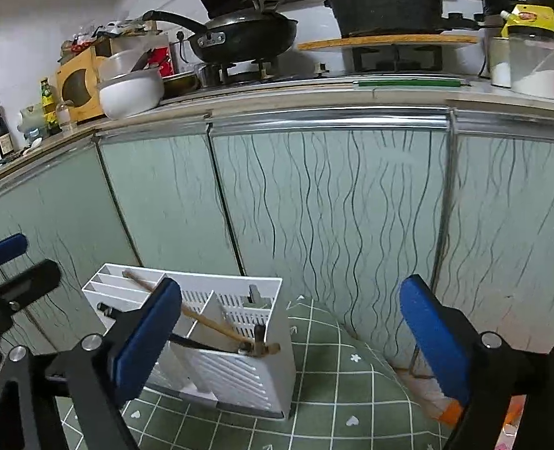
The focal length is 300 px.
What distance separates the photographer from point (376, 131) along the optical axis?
42.9 cm

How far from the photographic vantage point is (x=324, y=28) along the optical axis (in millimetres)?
847

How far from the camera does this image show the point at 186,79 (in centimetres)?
82.6

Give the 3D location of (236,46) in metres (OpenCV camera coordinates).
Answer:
(-0.108, -0.453, 0.656)

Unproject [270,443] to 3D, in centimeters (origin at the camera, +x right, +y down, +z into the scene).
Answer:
(-1.1, 26.8, 29.1)

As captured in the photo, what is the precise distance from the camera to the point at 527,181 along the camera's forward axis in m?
0.337

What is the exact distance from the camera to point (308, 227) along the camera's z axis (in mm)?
582

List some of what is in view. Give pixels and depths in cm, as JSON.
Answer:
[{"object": "caddy", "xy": [244, 377], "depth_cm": 26.1}]

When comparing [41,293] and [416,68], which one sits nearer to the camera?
[41,293]

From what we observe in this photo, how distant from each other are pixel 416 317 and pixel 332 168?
418 mm

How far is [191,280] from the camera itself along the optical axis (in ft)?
1.042

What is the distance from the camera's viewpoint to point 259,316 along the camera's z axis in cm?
31.6

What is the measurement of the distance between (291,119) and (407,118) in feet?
0.633

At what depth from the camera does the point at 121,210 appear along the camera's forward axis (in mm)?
862

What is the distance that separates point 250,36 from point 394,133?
47.3 cm

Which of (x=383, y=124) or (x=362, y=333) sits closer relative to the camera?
(x=383, y=124)

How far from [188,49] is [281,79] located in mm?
705
